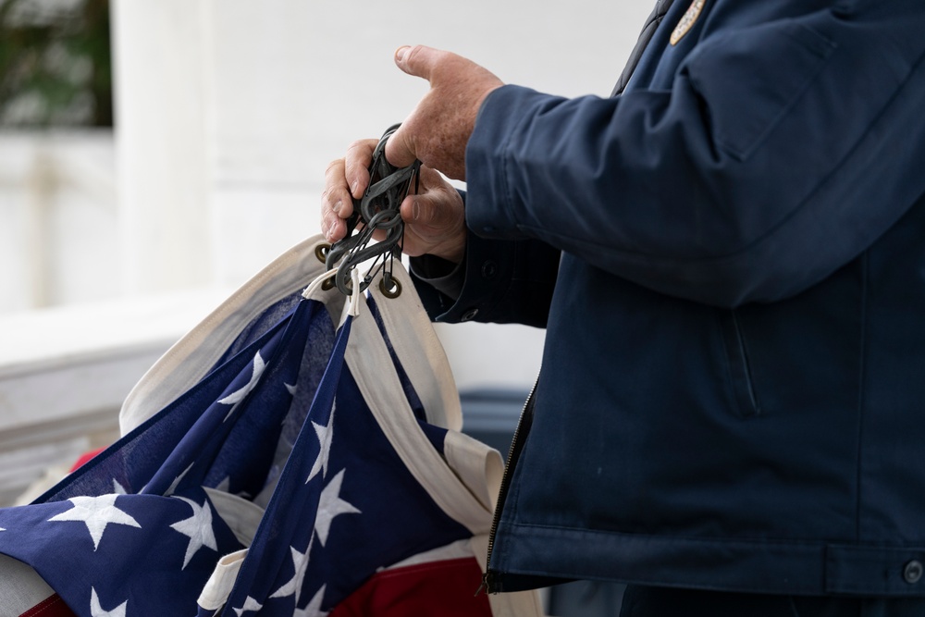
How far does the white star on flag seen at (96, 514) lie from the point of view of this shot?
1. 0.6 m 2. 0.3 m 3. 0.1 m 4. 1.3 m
4. 1.3 m
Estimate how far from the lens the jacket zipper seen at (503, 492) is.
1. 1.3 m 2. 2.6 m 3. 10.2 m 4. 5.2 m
1. 1.3 m
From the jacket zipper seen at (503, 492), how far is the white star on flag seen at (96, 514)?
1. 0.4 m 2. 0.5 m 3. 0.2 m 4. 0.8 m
1. 0.4 m
